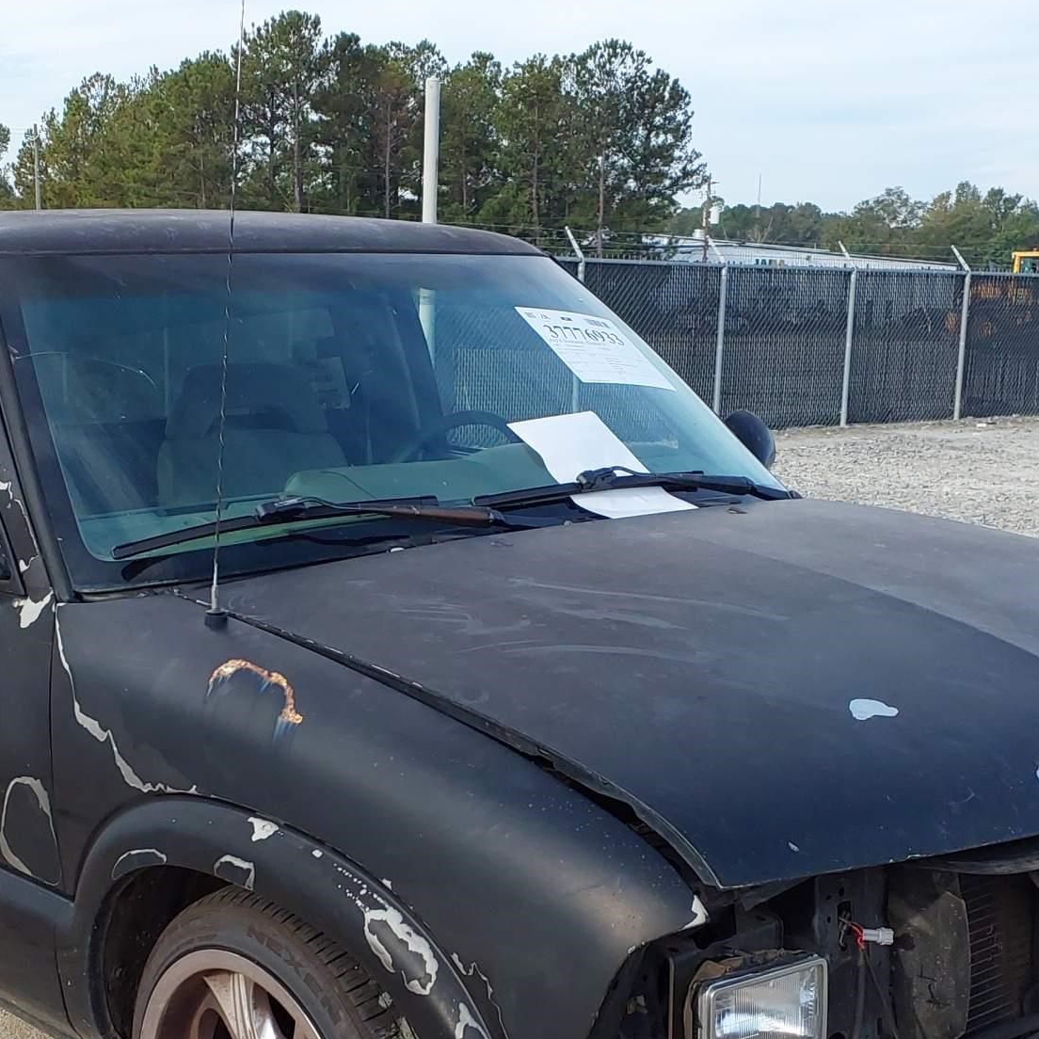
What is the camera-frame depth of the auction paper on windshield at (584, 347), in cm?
420.7
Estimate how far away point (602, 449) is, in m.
3.854
